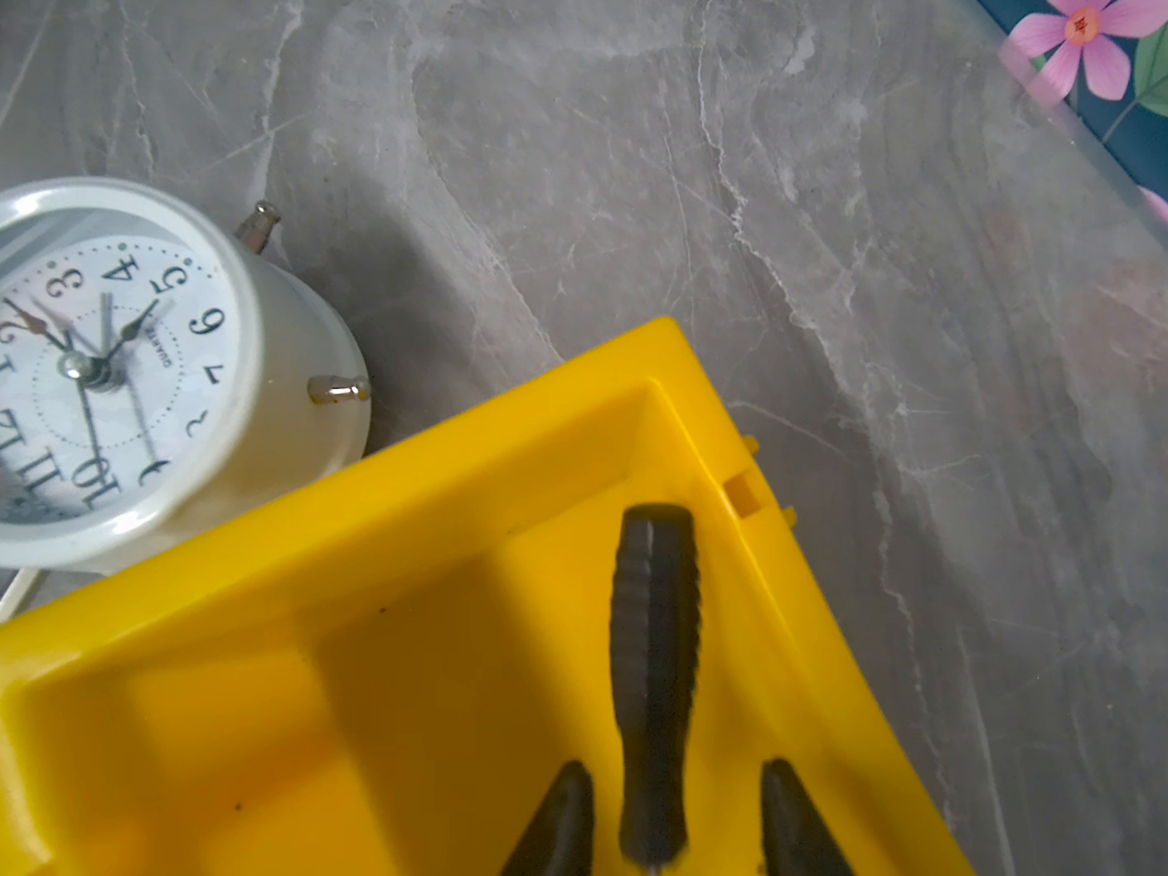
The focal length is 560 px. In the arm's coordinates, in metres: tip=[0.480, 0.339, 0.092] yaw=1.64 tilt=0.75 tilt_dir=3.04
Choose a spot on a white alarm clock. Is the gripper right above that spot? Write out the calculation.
White alarm clock: pixel (65, 369)
Where the gripper would land: (617, 729)
Error right in the picture ≈ -0.126 m
Error up in the picture ≈ 0.076 m
Picture right, in the arm's axes = (cos(yaw), sin(yaw)) = (cos(1.64), sin(1.64)) = (-0.069, 0.998)
Picture up, in the arm's axes = (-sin(yaw), cos(yaw)) = (-0.998, -0.069)
Move = error right × picture right + error up × picture up = -0.126 × (-0.069, 0.998) + 0.076 × (-0.998, -0.069) = (-0.067, -0.131) m
New position = tip + move = (0.480, 0.339) + (-0.067, -0.131) = (0.413, 0.208) m
Distance to move = √((-0.067)² + (-0.131)²) = 0.147 m
Lined up (within 0.02 m)? 0.147 ≥ 0.02, so no
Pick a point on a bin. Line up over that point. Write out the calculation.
Bin: pixel (269, 542)
Where the gripper would land: (617, 729)
Error right in the picture ≈ -0.061 m
Error up in the picture ≈ 0.036 m
Picture right, in the arm's axes = (cos(yaw), sin(yaw)) = (cos(1.64), sin(1.64)) = (-0.069, 0.998)
Picture up, in the arm's axes = (-sin(yaw), cos(yaw)) = (-0.998, -0.069)
Move = error right × picture right + error up × picture up = -0.061 × (-0.069, 0.998) + 0.036 × (-0.998, -0.069) = (-0.032, -0.063) m
New position = tip + move = (0.480, 0.339) + (-0.032, -0.063) = (0.448, 0.276) m
Distance to move = √((-0.032)² + (-0.063)²) = 0.071 m
Lined up already (within 0.02 m)? 0.071 ≥ 0.02, so no
